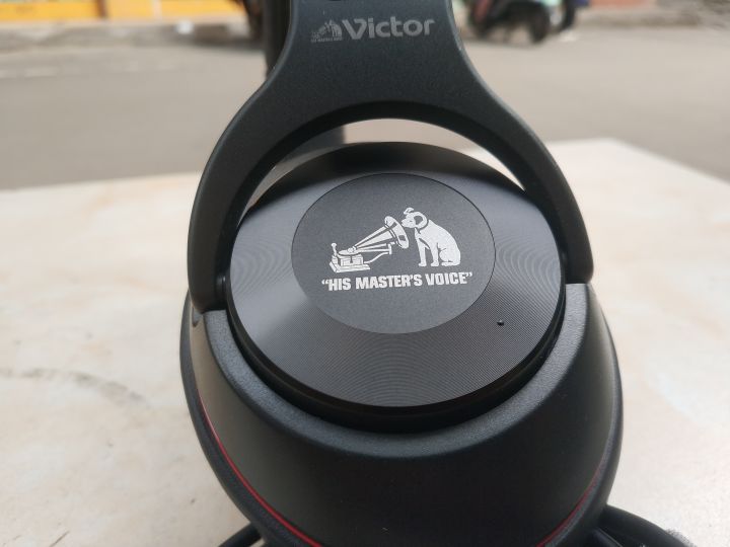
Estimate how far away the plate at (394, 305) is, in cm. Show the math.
Endpoints: (228, 286), (563, 286)
Physical size ~ 5.7 cm
Apparent size = 563 - 228 = 335 px
Focal length ~ 670 px
Distance from the camera = focal length * physical size / apparent size = 670 * 5.7 / 335 = 11.4 cm
